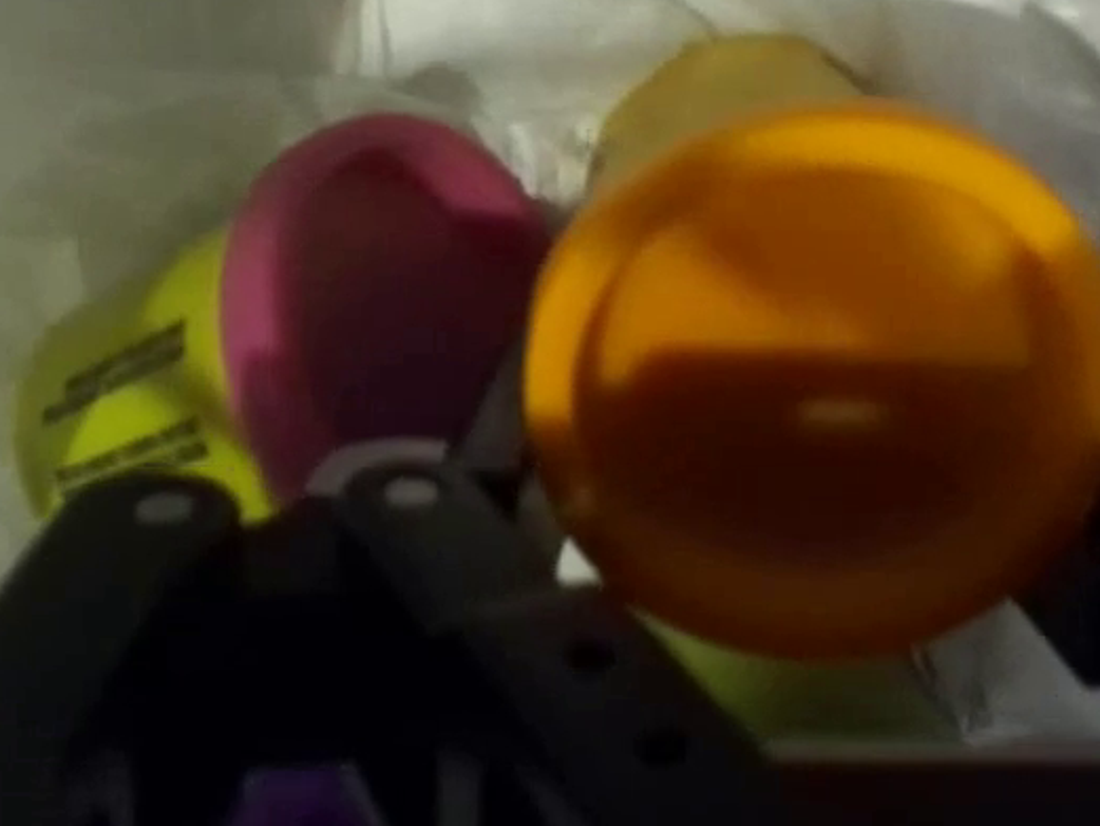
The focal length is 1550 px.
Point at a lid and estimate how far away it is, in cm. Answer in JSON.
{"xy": [832, 330], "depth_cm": 14.8}
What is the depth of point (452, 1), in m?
0.203
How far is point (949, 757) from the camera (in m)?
0.097
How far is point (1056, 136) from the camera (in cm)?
18.1
